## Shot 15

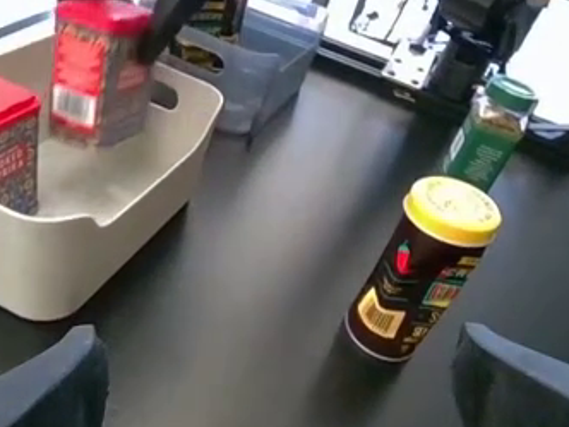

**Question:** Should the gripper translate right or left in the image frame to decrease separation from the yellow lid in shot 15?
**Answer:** right

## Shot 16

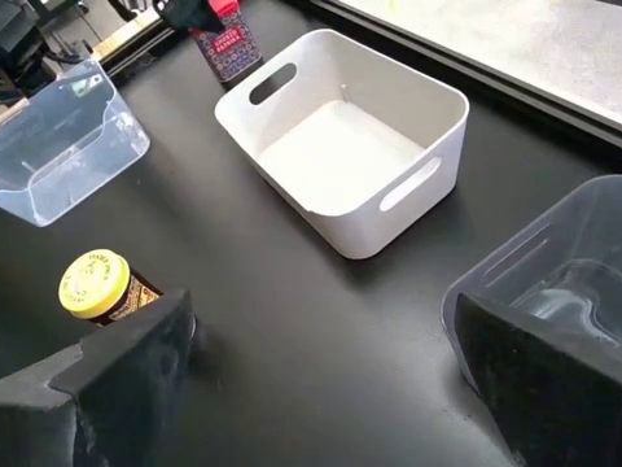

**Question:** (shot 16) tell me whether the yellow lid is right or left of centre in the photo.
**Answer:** left

